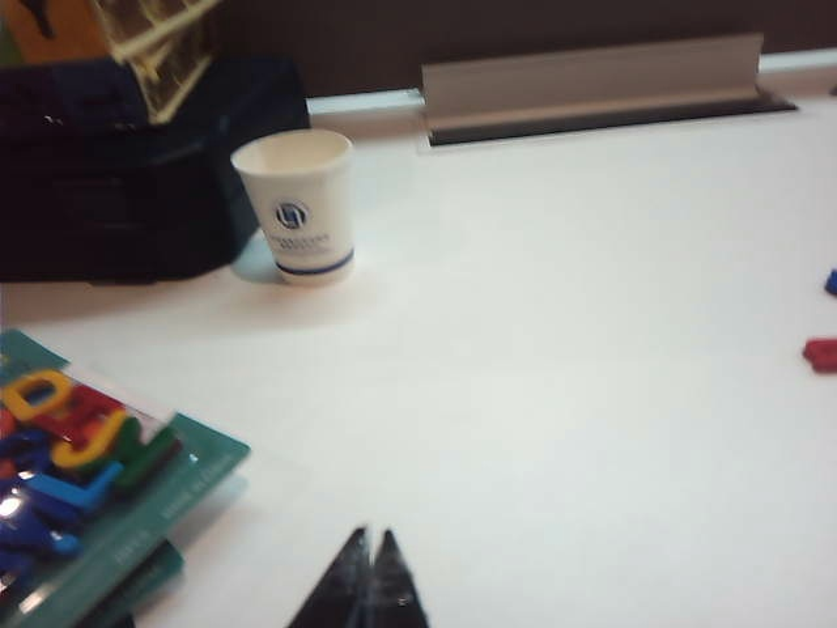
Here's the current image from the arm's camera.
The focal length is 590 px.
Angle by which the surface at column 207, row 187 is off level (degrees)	89
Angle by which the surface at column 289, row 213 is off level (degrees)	82
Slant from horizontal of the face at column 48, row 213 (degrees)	90
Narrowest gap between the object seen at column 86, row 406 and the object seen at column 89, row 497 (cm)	1.7
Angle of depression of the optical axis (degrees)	36
